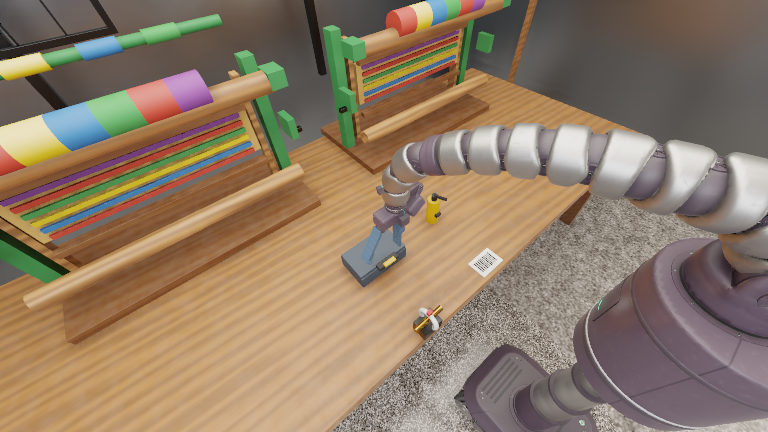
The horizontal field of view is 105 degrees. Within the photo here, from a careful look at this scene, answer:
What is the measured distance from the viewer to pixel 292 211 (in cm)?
134.3

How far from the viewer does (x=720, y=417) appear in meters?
0.523

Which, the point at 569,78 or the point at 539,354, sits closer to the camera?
the point at 539,354

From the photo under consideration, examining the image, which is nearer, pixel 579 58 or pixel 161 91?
pixel 161 91

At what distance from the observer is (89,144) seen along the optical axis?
0.773 metres

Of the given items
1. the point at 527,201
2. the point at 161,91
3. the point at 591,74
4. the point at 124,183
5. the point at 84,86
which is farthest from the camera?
the point at 591,74

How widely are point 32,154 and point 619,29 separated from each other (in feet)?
10.606

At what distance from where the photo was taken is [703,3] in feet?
5.992

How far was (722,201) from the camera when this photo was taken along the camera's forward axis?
1.318 ft

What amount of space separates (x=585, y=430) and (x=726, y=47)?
2422mm

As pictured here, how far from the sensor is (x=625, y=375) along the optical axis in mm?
617

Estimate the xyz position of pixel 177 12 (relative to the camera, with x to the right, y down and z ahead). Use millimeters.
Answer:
(-1221, -1203, 1742)

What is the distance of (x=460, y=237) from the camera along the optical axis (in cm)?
126.4

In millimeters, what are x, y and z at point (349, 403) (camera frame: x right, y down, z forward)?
(-103, 560, 880)

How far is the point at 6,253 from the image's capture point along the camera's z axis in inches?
37.01

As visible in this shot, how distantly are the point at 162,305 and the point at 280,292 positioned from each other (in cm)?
44.0

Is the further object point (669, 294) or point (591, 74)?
point (591, 74)

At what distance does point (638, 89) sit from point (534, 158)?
103.21 inches

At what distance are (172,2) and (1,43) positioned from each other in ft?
2.570

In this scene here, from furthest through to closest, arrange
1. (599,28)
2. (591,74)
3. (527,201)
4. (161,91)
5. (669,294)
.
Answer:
(591,74) → (599,28) → (527,201) → (161,91) → (669,294)

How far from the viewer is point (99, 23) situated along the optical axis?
5.157 feet

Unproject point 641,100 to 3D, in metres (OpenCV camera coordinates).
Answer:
(2.008, -0.901, 2.298)

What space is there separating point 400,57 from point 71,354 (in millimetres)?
1789
